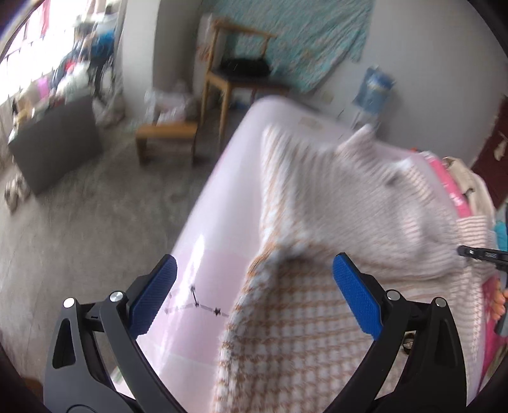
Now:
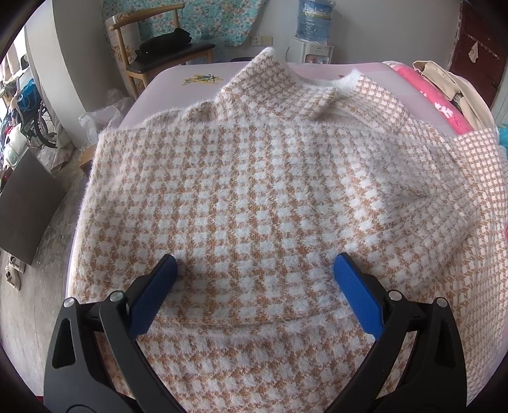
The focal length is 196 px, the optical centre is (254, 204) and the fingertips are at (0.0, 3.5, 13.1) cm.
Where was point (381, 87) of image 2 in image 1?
[422, 174]
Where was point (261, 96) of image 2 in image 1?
[361, 160]
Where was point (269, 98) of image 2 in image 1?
[365, 162]
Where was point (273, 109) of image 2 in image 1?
[367, 171]
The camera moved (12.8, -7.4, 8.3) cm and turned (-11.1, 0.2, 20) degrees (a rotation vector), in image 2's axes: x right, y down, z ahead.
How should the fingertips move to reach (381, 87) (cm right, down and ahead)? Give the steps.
Same point in image 1: (422, 174)
Lens distortion: too large to triangulate
Depth by eye ≈ 18.6 cm
Right of the camera ≈ 17.0 cm
Down from the camera ≈ -15.7 cm
From the fingertips = (right, down, depth) - fingertips = (17.0, -15.7, 18.6) - (0.0, 3.5, 13.1) = (17.0, -19.2, 5.5) cm
Between the fingers? no
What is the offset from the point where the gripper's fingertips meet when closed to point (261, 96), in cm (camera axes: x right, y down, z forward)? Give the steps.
Same point in image 1: (361, 160)
Lens distortion: too large to triangulate
Depth by eye ≈ 17.3 cm
Right of the camera ≈ 0.7 cm
Down from the camera ≈ -10.7 cm
From the fingertips = (right, down, depth) - fingertips = (0.7, -10.7, 17.3) - (0.0, 3.5, 13.1) = (0.7, -14.2, 4.2) cm
Between the fingers? no
